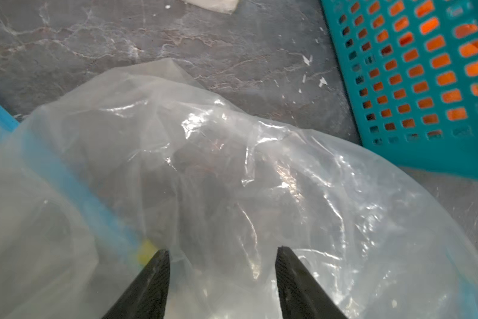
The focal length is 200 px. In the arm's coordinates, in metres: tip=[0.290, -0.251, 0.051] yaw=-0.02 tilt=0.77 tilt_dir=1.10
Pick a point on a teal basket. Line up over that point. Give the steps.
Teal basket: at (435, 150)
Going straight down, the gripper lands at: (203, 247)
Gap right in the picture ≈ 0.151 m
Gap up in the picture ≈ 0.058 m
Picture right, in the arm's axes = (cos(yaw), sin(yaw)) = (cos(-0.02), sin(-0.02)) = (1.000, -0.020)
Picture up, in the arm's axes = (-sin(yaw), cos(yaw)) = (0.020, 1.000)
Move = gap right × picture right + gap up × picture up = 0.151 × (1.000, -0.020) + 0.058 × (0.020, 1.000) = (0.152, 0.055) m
Goal = tip + move = (0.290, -0.251) + (0.152, 0.055) = (0.442, -0.196) m
Length of the move = √(0.152² + 0.055²) = 0.162 m
Lined up already (within 0.02 m)? 0.162 ≥ 0.02, so no
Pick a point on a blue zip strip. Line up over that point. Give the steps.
Blue zip strip: at (64, 178)
Going straight down, the gripper lands at: (203, 247)
Gap right in the picture ≈ -0.075 m
Gap up in the picture ≈ 0.038 m
Picture right, in the arm's axes = (cos(yaw), sin(yaw)) = (cos(-0.02), sin(-0.02)) = (1.000, -0.020)
Picture up, in the arm's axes = (-sin(yaw), cos(yaw)) = (0.020, 1.000)
Move = gap right × picture right + gap up × picture up = -0.075 × (1.000, -0.020) + 0.038 × (0.020, 1.000) = (-0.074, 0.040) m
Goal = tip + move = (0.290, -0.251) + (-0.074, 0.040) = (0.216, -0.211) m
Length of the move = √((-0.074)² + 0.040²) = 0.084 m
Lined up already (within 0.02 m)? 0.084 ≥ 0.02, so no
